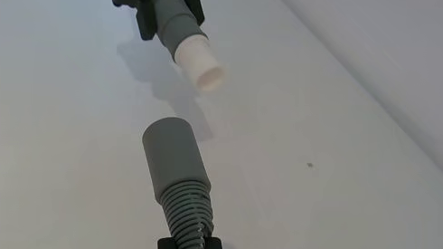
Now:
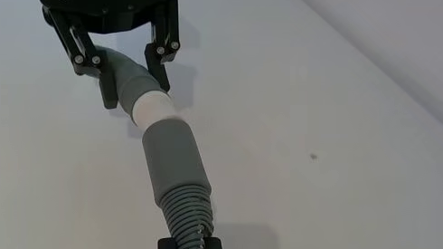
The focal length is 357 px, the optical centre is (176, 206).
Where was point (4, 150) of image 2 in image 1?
[24, 124]
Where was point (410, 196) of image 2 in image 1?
[395, 211]
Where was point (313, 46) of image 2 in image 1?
[316, 68]
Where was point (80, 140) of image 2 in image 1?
[99, 124]
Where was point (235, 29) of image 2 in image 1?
[247, 43]
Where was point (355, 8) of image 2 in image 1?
[357, 39]
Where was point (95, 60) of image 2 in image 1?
moved
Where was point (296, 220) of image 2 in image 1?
[293, 221]
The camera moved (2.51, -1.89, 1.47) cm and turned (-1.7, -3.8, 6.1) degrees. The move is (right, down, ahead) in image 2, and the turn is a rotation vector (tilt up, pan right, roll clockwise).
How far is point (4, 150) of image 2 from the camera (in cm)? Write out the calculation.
In image 1: (24, 124)
Lens distortion: small
Without the rotation = (24, 124) rotated by (1.7, 3.8, -6.1) degrees = (42, 130)
Parallax in x = 42 - 4 = 38 px
Pixels from centre = 42 - 176 = -134 px
Depth = (focal length · move right - pixels from centre · move ahead) / parallax = (357 · 2.51 - (-134) · 1.47) / 38 = (896.07 - (-196.98)) / 38 = 1093.05 / 38 = 28.8 cm
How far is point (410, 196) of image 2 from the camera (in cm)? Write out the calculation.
In image 1: (395, 211)
Lens distortion: small
Without the rotation = (395, 211) rotated by (1.7, 3.8, -6.1) degrees = (428, 175)
Parallax in y = 175 - 196 = -21 px
Pixels from centre = 175 - 206 = -31 px
Depth = (focal length · move down - pixels from centre · move ahead) / parallax = (357 · (-1.89) - (-31) · 1.47) / (-21) = (-674.73 - (-45.57)) / (-21) = -629.16 / (-21) = 30.0 cm
